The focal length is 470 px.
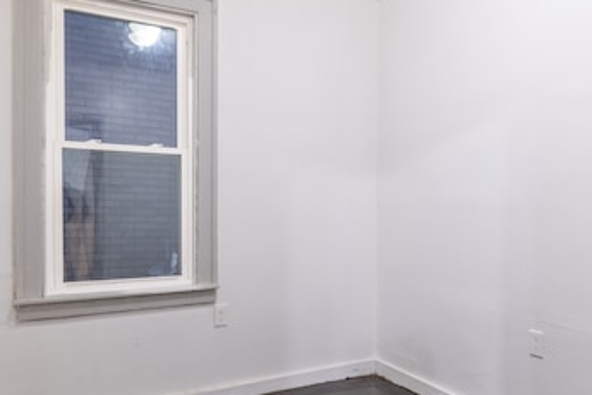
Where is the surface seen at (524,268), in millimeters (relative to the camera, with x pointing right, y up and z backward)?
(1070, -334, -2099)

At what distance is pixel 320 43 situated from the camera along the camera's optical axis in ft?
9.84

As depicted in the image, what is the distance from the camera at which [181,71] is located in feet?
8.85

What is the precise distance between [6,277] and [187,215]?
901mm

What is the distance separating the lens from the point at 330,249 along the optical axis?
2979 millimetres

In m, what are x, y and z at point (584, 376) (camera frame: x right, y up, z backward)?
(1.20, -0.74, -1.82)

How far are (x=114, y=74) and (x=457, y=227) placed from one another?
2.01 m

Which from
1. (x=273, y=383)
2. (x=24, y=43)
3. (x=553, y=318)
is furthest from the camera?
(x=273, y=383)

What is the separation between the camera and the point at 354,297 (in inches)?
120

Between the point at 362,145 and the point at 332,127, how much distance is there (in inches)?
10.3

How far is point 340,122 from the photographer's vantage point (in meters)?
3.05

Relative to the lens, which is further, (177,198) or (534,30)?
(177,198)

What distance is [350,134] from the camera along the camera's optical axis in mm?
3087

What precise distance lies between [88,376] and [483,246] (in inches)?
82.8

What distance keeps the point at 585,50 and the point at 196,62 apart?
1.92 meters

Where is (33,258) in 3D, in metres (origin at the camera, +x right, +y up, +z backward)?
(-1.24, -0.30, -2.28)

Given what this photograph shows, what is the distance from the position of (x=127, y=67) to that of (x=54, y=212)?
2.78ft

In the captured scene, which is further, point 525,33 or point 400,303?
point 400,303

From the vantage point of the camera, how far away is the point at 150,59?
8.62 ft

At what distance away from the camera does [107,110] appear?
8.26ft

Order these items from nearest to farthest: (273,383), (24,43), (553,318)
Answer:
(553,318)
(24,43)
(273,383)

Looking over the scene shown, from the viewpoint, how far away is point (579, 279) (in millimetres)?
1864
